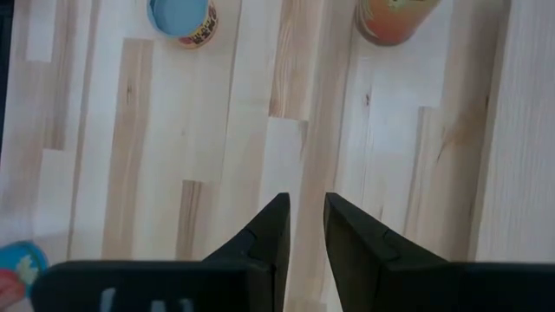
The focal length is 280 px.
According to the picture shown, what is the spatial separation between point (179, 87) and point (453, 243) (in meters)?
0.337

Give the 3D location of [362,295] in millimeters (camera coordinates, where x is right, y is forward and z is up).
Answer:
(22, 74, -37)

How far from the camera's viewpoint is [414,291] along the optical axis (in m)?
0.050

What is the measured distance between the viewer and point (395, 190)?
29.1cm

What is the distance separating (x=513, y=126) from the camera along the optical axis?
0.239 m

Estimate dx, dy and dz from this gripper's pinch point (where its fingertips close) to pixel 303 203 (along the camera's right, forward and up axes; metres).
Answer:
(0.015, 0.191, -0.030)

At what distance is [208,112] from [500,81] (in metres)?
0.280

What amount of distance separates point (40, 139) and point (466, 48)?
1.600ft

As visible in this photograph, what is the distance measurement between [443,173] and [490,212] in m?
0.057

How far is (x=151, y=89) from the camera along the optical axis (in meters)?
0.317

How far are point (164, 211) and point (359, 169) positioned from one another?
220 mm

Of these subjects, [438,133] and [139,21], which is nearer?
[438,133]

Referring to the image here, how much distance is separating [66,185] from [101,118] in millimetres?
89

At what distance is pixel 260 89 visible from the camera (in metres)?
0.305

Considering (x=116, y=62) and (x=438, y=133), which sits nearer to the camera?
(x=438, y=133)

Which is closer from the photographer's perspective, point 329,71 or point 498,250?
point 498,250

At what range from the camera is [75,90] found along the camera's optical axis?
1.071ft

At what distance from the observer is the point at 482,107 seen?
283 millimetres

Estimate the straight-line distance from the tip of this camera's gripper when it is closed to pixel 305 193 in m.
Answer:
0.193

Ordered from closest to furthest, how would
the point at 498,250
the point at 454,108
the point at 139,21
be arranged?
1. the point at 498,250
2. the point at 454,108
3. the point at 139,21

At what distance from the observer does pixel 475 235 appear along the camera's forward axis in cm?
24.6

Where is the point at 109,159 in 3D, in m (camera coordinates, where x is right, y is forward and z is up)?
(-0.196, 0.322, -0.002)

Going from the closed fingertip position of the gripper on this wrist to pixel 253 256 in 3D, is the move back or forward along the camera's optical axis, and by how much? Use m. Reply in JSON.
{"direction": "back", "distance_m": 0.048}

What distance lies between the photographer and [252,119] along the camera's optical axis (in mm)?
306

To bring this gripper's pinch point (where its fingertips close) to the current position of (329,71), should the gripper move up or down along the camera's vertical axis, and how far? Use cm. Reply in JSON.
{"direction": "up", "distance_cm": 11.0}

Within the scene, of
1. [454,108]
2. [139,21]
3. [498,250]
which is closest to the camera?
[498,250]

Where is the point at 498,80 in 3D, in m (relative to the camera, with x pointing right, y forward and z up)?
(0.192, 0.243, 0.068)
